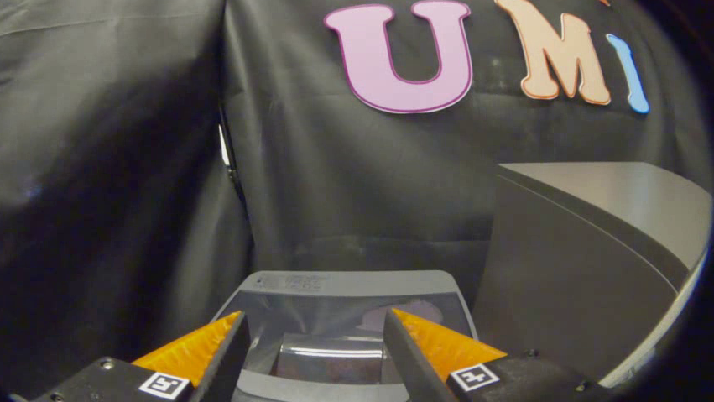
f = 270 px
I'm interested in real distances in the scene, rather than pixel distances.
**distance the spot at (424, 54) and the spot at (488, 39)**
Close to 5.9 inches.

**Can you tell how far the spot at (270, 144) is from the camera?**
20.6 inches.

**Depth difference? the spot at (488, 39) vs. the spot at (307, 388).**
It's 6.8 inches farther away.

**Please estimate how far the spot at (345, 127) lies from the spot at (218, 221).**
I get 13.1 inches.

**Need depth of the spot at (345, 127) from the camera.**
Around 20.5 inches.

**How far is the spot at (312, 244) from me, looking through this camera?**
That's 23.2 inches.

